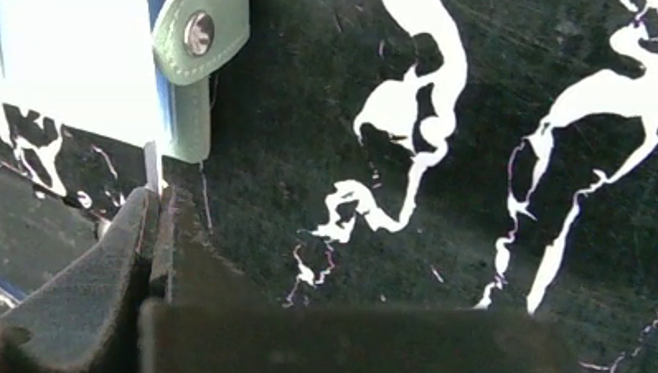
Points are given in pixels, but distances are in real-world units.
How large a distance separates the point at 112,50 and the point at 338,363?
181mm

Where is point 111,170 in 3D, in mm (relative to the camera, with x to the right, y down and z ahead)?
(-73, -5, 233)

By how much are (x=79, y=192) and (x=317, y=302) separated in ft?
0.32

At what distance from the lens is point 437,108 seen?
0.17 m

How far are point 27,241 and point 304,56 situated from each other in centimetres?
16.7

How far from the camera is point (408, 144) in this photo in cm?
17.5

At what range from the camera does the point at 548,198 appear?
16.5cm

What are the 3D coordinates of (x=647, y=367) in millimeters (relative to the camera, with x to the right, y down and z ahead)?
(67, 38, 173)

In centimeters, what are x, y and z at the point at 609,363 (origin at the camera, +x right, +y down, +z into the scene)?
(6.1, 3.9, 17.7)

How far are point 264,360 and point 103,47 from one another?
18.3 centimetres

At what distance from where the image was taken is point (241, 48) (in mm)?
185

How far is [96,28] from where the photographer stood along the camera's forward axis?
19.5cm

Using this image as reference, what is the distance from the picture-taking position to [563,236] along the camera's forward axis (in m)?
0.17

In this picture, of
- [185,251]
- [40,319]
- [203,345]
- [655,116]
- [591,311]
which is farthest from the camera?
[591,311]

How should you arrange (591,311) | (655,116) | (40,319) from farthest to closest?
(591,311) > (655,116) > (40,319)

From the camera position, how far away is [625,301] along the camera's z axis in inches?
6.60

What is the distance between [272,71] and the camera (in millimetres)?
184

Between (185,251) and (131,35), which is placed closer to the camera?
(185,251)

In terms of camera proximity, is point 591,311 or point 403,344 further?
point 591,311

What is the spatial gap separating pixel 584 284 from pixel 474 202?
0.03 m

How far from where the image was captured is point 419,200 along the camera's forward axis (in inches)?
7.11

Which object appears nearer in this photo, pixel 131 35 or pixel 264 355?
pixel 264 355

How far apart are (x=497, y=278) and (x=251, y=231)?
0.07 meters
